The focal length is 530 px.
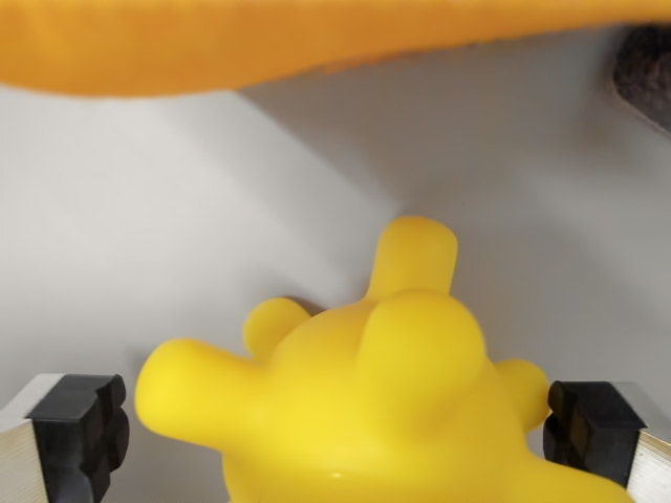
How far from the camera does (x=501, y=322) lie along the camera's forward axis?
11.7 cm

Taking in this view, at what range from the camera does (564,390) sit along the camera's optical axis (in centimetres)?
10.1

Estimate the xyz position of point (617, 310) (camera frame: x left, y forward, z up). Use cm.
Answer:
(-6.0, 11.6, -1.3)

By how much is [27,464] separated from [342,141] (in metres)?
0.079

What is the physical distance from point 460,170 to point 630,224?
0.038m

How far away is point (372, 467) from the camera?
6.4 cm

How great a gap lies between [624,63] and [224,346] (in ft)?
0.316

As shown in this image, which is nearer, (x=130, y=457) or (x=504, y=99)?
(x=504, y=99)

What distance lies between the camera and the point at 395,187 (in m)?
0.109

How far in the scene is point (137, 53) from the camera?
0.041m

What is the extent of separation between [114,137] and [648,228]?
111mm

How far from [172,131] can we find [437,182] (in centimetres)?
5.4

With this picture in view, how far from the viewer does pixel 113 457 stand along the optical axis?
0.334ft

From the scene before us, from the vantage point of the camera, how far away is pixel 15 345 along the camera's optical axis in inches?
4.68

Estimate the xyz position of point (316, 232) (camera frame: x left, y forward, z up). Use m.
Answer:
(0.006, 0.112, 0.004)

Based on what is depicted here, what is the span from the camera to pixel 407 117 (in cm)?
10.6

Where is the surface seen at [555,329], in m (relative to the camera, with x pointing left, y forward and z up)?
(-0.047, 0.118, -0.017)

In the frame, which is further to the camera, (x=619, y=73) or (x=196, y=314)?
(x=196, y=314)

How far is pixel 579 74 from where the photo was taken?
10.3 cm
